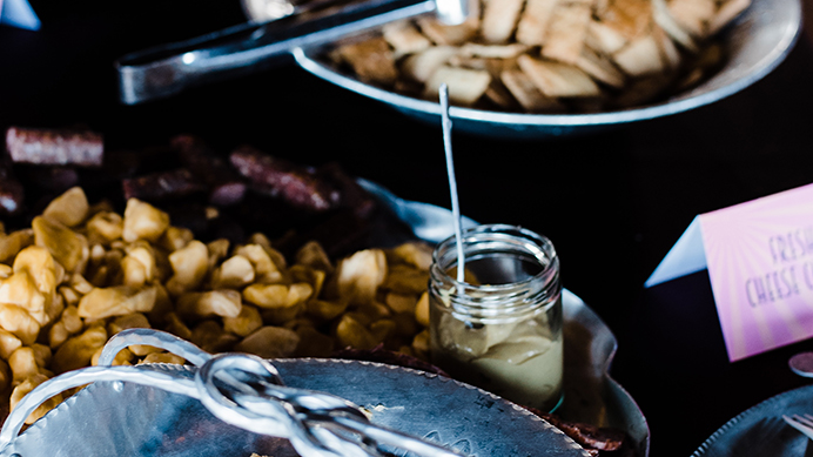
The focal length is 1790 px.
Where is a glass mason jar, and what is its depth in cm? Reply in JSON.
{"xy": [499, 314], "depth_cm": 75.3}
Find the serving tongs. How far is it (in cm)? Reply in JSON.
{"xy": [284, 35], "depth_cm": 97.2}
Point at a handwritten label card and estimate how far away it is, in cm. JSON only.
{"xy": [787, 264], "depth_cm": 87.0}
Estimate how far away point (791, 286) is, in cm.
87.0
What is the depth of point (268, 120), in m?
1.06
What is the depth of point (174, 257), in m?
0.87
